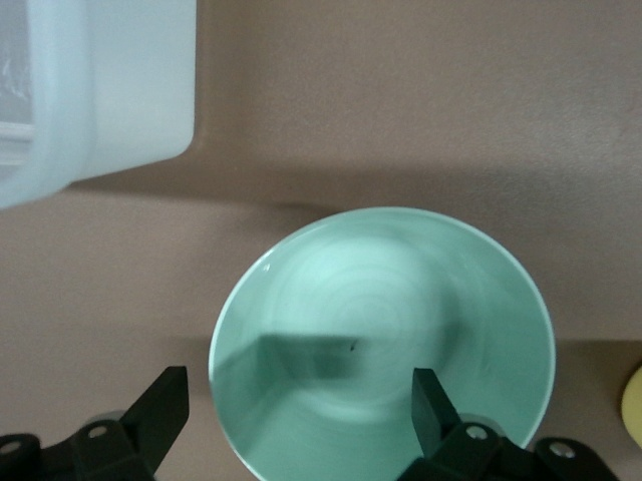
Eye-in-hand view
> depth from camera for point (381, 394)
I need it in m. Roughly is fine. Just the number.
0.18
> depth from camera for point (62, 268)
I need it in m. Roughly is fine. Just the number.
0.17
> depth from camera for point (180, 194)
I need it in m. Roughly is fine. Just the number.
0.16
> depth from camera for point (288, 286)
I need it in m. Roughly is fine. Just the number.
0.17
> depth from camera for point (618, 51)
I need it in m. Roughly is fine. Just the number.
0.15
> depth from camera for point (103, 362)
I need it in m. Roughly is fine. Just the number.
0.18
